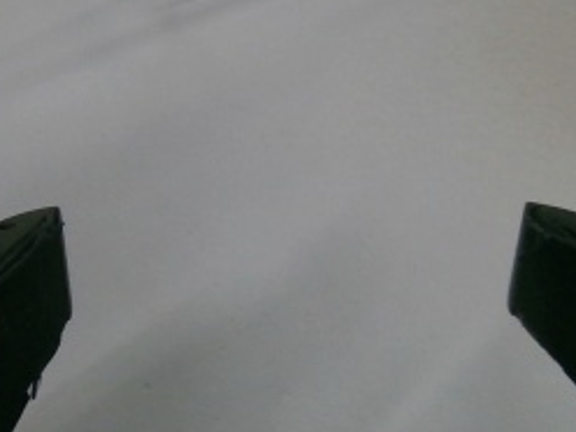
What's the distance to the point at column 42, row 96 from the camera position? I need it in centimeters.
The distance between the lens and the point at column 42, row 96 is 17.4 cm.
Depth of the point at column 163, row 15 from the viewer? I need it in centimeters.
Relative to the camera, the point at column 163, row 15 sits at a depth of 21.1 cm.
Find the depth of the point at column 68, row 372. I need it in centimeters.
The point at column 68, row 372 lies at roughly 12.4 cm from the camera.
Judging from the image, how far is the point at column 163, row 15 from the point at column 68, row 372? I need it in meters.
The estimated distance from the point at column 68, row 372 to the point at column 163, row 15 is 0.154 m.
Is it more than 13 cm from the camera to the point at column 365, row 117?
yes
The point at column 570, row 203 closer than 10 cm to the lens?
no
